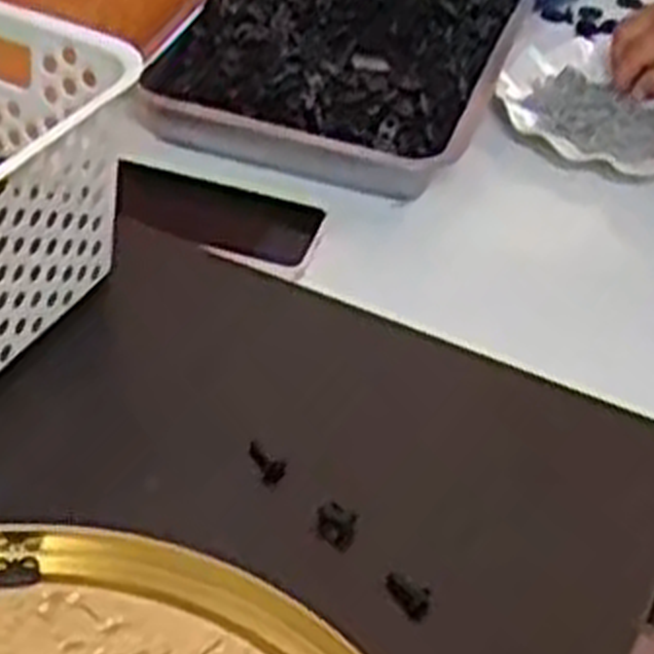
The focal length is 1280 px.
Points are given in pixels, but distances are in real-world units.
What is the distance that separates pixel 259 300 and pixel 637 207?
1.239ft

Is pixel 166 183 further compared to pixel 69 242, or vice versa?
pixel 166 183

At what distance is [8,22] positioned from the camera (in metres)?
0.59

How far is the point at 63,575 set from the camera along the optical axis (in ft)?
1.55

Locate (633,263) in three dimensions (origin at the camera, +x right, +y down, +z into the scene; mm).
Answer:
(209, -43, 871)

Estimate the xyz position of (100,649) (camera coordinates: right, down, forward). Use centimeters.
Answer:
(-8.0, 11.3, 45.0)

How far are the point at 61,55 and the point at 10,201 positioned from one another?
102mm

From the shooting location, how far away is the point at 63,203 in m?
0.55

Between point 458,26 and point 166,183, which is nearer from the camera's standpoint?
point 166,183

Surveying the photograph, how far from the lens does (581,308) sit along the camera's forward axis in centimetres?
89.4

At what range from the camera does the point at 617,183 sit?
35.97 inches

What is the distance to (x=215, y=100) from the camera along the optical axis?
90.8 centimetres

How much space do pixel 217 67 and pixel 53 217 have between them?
40.1 cm

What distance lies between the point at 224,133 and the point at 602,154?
0.28 m

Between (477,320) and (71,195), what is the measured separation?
463 millimetres

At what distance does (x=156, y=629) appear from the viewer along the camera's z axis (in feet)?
1.50

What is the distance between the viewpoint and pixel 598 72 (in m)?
1.05

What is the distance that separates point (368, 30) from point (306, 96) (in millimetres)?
194

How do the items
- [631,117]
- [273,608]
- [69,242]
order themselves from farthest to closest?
[631,117] > [69,242] > [273,608]

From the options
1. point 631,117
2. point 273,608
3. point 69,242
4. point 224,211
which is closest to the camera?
point 273,608

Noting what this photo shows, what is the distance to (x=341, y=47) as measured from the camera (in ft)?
3.33

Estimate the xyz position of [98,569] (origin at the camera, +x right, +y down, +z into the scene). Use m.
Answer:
(-0.085, 0.090, 0.473)
